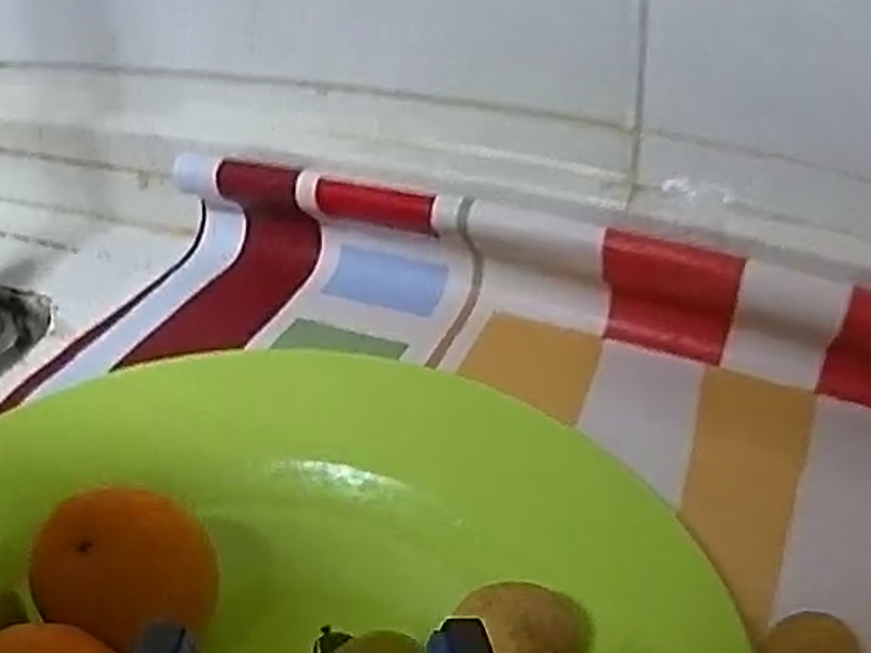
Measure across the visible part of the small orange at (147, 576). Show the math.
Physical span ≈ 4.2 cm
Edge pixels: (40, 527), (215, 608)
Apparent span = sqrt((215 - 40)^2 + (608 - 527)^2) = 193 px
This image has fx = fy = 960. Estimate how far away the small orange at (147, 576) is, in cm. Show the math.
Distance from the camera = focal length * physical span / apparent span = 960 * 4.2 / 193 = 20.9 cm
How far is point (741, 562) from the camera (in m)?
0.224
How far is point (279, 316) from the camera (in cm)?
32.4
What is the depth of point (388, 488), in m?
0.244
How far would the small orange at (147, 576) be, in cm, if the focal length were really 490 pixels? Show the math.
Distance from the camera = focal length * physical span / apparent span = 490 * 4.2 / 193 = 10.7 cm
